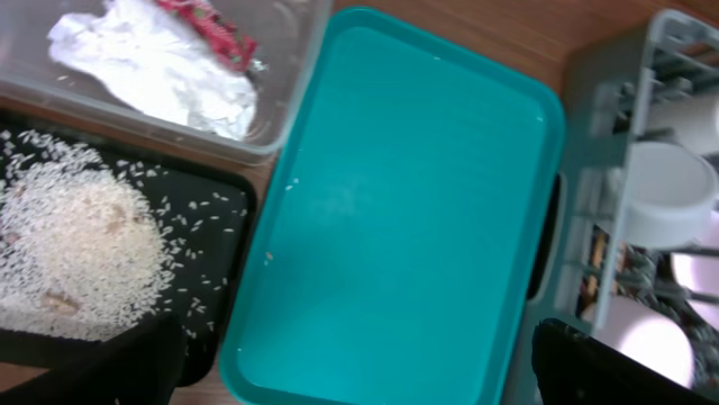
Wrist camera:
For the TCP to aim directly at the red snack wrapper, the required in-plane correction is 10.8 cm to the left and 5.7 cm up.
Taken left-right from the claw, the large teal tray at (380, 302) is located 2.1 cm to the right.
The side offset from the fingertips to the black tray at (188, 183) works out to 16.4 cm to the left.
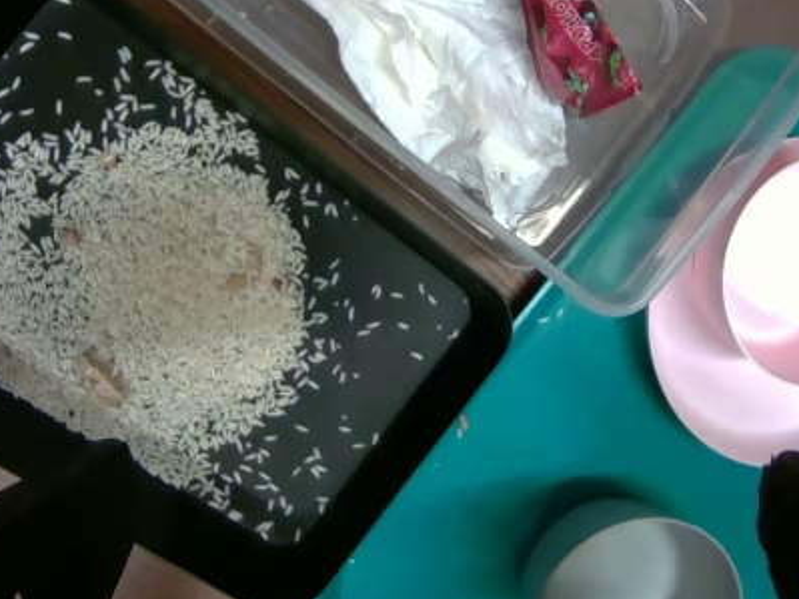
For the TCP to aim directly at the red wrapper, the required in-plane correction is 5.7 cm to the right and 1.7 cm up.
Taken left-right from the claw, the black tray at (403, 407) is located 2.6 cm to the left.
